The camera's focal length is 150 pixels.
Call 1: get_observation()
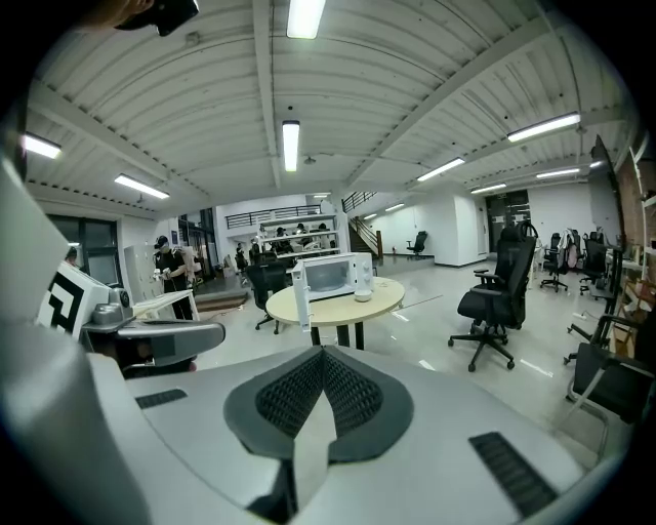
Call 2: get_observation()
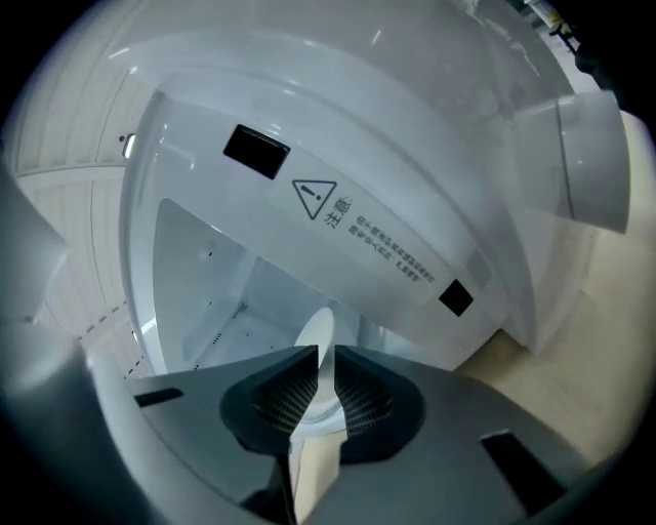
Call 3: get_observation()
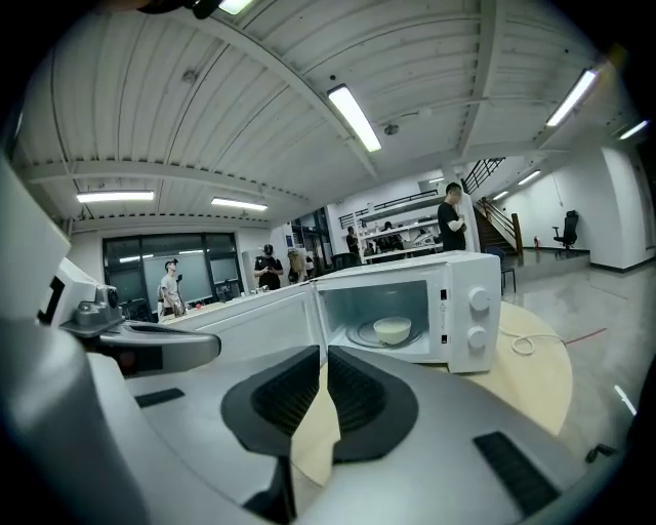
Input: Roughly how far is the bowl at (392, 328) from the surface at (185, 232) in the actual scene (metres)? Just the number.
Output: 5.2
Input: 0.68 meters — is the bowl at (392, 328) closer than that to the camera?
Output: Yes
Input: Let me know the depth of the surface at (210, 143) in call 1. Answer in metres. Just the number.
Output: 1.7
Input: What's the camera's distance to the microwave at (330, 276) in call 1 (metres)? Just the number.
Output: 1.2
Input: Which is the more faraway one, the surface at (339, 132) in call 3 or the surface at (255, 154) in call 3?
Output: surface at (255, 154) in call 3
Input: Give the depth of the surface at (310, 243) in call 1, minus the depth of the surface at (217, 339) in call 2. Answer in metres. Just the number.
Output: 3.7
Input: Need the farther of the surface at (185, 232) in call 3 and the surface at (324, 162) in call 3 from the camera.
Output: surface at (185, 232) in call 3
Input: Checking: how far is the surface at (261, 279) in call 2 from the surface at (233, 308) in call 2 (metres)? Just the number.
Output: 0.1
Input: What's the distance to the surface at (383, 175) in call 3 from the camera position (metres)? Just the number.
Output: 3.2
